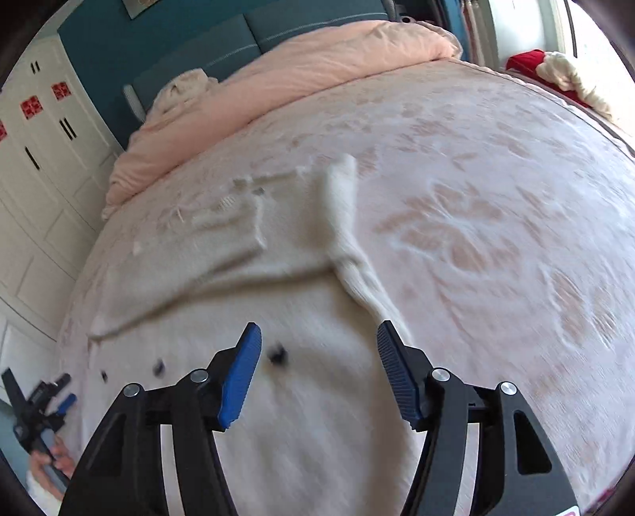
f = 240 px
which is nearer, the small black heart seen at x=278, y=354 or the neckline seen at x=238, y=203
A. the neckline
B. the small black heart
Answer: B
